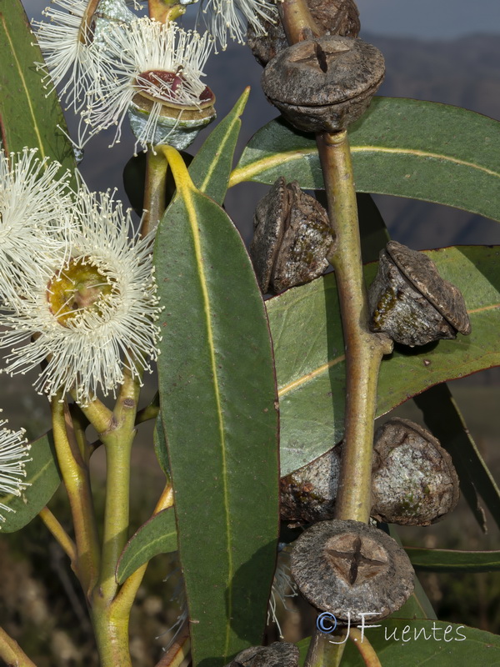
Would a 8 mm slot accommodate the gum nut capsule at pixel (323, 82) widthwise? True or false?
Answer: False
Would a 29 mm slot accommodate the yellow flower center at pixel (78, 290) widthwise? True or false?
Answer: True
